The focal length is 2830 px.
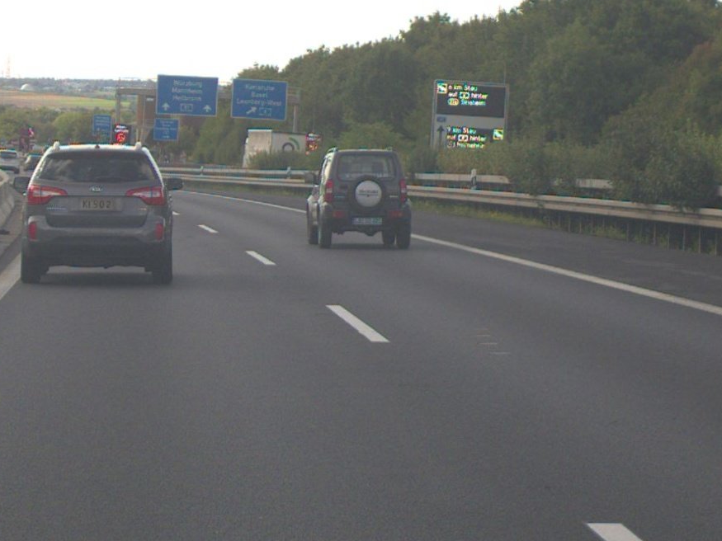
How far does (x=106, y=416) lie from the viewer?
16730mm

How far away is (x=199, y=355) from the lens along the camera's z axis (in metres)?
21.9

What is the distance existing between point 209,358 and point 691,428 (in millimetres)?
5558

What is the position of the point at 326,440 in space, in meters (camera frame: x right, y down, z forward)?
(-0.19, 0.93, 15.67)

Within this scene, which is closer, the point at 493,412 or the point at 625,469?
the point at 625,469

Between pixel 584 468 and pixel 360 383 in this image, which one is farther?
pixel 360 383

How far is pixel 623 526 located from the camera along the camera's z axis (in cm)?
1206

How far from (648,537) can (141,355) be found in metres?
10.4

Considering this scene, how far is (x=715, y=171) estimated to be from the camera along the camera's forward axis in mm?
49988

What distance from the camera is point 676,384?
19349 millimetres

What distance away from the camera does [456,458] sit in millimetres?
14696

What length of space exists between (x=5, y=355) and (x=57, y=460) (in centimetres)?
742

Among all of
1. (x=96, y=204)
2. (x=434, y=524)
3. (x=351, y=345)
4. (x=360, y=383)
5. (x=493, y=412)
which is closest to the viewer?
(x=434, y=524)

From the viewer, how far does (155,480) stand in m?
13.4

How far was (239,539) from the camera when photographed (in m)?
11.5

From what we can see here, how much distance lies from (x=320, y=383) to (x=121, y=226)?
1337cm

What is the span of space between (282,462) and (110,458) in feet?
2.86

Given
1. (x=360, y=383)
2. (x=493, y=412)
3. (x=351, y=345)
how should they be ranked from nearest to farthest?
(x=493, y=412), (x=360, y=383), (x=351, y=345)

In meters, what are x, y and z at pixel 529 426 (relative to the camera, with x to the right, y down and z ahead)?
(0.97, 0.90, 16.44)

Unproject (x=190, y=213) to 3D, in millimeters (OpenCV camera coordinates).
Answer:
(-1966, -651, 32488)

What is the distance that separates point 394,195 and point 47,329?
23.0 metres

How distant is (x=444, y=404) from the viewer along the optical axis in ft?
57.9

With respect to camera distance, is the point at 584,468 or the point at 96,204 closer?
the point at 584,468
